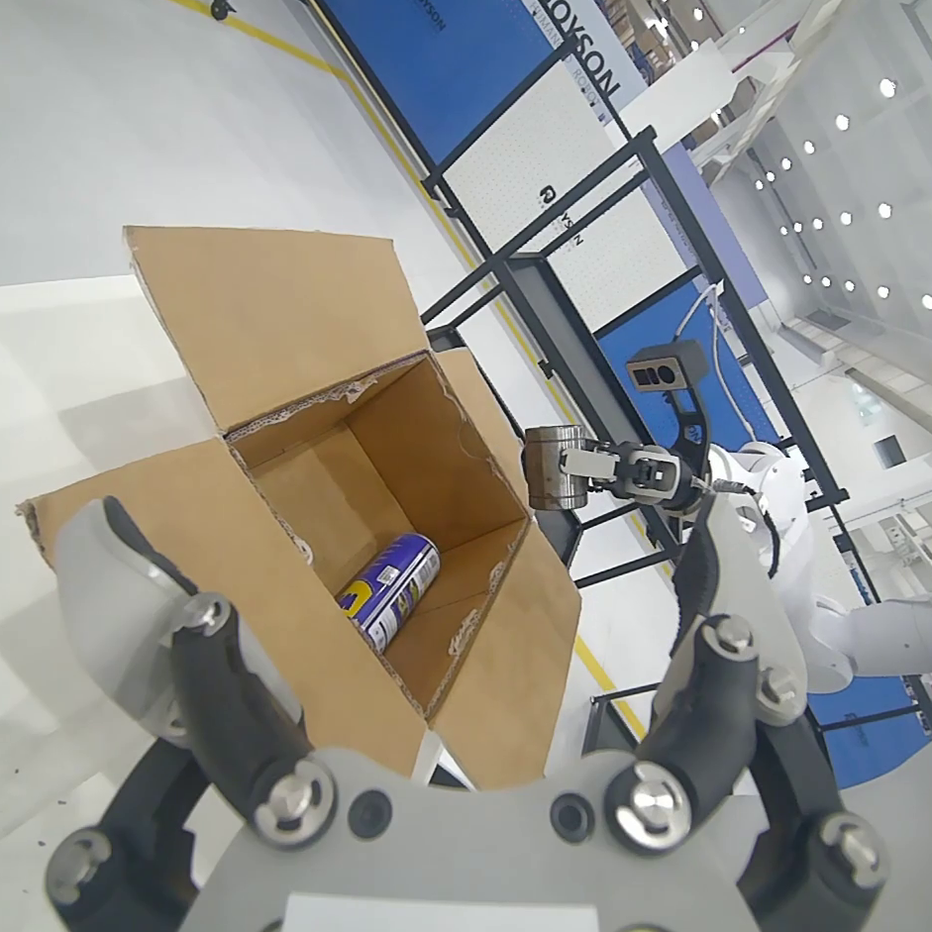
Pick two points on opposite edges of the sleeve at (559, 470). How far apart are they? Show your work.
Actual size: about 8.4 cm
Edges: (559, 425), (559, 511)
Size in pixels = 511 - 425 = 86 px
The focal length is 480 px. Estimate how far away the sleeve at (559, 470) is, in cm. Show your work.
Distance = focal length * actual size / size in pixels = 480 * 8.4 / 86 = 46.9 cm
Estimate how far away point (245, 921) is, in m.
0.051
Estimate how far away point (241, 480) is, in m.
0.278
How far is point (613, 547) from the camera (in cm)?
285.8
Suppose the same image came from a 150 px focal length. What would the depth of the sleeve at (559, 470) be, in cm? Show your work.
Distance = focal length * actual size / size in pixels = 150 * 8.4 / 86 = 14.7 cm
